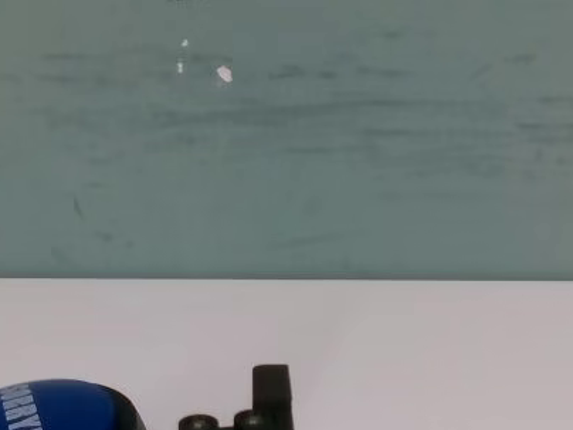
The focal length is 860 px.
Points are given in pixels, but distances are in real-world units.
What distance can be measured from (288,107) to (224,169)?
2.12 inches

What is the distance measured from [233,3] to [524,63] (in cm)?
15.5

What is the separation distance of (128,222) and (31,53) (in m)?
0.114

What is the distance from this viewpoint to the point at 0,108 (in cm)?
52.3

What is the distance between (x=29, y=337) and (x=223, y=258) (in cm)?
12.5

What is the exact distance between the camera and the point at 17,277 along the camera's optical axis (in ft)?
1.827

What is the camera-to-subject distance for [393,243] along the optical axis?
494 mm

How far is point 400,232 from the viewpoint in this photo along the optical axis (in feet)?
1.610

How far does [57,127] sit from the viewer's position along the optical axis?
51.8 cm

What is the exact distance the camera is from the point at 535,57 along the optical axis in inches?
17.59

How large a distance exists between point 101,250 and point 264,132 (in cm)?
13.4

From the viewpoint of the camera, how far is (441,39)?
45.3 cm

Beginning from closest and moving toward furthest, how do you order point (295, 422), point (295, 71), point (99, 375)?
1. point (295, 422)
2. point (99, 375)
3. point (295, 71)

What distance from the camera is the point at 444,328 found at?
1.406ft

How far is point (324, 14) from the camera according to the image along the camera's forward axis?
463 millimetres

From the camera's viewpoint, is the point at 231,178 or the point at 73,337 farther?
the point at 231,178

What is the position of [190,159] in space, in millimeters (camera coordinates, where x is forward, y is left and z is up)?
(505, 56, 33)

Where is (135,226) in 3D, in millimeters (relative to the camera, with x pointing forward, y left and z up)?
(527, 93, -7)

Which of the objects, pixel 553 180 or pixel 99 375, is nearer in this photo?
pixel 99 375

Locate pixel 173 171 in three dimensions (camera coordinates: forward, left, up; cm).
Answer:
(50.9, 6.7, 2.6)

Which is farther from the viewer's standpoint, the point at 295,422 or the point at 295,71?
the point at 295,71

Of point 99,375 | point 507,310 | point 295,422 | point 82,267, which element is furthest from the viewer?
point 82,267

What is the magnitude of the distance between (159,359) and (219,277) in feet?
0.367
